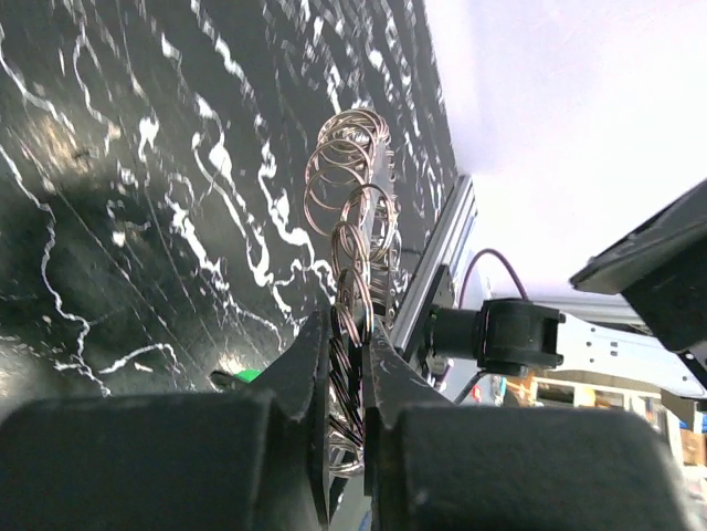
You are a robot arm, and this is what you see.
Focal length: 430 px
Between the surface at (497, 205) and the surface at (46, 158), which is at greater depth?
The surface at (497, 205)
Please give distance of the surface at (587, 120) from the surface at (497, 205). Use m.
0.195 meters
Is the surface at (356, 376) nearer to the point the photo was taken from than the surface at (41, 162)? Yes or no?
Yes
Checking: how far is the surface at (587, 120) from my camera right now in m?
0.606 meters
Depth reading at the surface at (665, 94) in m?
0.552 meters
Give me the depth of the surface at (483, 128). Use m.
0.665 meters
